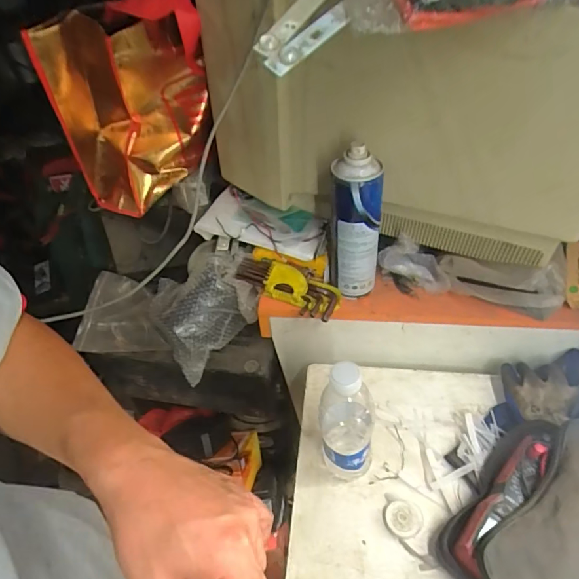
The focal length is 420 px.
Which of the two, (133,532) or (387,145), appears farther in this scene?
(387,145)

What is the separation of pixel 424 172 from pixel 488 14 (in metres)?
0.197

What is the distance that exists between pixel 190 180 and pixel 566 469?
26.18 inches

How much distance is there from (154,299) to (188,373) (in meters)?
0.147

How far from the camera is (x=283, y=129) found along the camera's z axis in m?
0.585

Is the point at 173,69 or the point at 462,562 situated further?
the point at 173,69

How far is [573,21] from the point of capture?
1.160ft

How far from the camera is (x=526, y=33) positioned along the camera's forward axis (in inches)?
14.35

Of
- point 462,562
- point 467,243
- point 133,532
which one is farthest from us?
point 467,243

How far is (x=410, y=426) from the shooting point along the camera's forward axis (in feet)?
1.988

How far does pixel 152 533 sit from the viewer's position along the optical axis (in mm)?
237

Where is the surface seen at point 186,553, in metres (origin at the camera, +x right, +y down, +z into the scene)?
(-0.057, 0.145, 0.233)

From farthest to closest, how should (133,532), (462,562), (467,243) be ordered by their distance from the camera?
(467,243), (462,562), (133,532)

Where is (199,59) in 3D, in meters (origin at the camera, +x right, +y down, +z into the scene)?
(-0.136, -0.347, 0.639)

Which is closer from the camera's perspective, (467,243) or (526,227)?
(526,227)

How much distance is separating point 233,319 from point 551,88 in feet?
1.703

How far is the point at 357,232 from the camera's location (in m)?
0.545

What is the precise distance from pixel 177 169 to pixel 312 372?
0.402 metres

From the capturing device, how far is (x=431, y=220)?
555mm

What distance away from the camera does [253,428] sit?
35.88 inches

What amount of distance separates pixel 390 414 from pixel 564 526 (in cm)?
23.3

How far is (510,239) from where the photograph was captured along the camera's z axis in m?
0.515

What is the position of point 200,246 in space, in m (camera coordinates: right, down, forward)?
(-0.162, -0.078, 0.770)
